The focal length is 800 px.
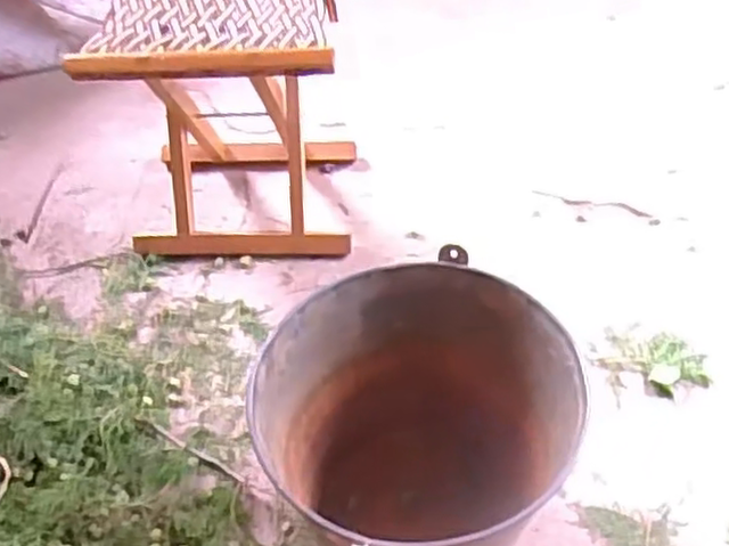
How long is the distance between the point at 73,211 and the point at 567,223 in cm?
78.4

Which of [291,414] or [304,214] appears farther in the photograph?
[304,214]

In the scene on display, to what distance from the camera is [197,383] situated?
1024mm

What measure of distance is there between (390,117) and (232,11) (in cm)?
49.4

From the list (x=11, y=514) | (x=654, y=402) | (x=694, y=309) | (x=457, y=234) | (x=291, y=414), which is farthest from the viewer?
(x=457, y=234)

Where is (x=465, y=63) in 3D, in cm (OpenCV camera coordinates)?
(21.6, -45.0, 171.5)

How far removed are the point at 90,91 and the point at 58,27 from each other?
9.16 inches

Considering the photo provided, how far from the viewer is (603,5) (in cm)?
186.9

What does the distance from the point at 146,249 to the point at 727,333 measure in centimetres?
82.6

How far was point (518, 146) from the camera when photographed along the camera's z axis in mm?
1475

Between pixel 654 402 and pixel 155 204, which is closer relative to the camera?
pixel 654 402

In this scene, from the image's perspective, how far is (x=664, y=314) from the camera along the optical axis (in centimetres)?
107.0

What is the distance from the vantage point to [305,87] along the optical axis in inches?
57.89

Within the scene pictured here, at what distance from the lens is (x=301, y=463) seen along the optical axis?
815 millimetres

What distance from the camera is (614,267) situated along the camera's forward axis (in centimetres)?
115.2

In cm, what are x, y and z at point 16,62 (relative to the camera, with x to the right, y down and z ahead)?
(-67.3, -40.8, 154.2)

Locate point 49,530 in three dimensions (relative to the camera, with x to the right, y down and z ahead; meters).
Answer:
(-0.342, 0.279, 0.860)

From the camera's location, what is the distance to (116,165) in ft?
4.471

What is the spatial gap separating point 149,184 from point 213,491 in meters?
0.602

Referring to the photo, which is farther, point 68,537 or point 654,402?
point 654,402

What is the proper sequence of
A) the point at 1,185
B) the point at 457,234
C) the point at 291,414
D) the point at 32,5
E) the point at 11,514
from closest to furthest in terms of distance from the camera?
1. the point at 291,414
2. the point at 11,514
3. the point at 457,234
4. the point at 1,185
5. the point at 32,5

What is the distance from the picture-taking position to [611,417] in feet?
3.186

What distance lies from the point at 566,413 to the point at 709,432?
33.1 centimetres
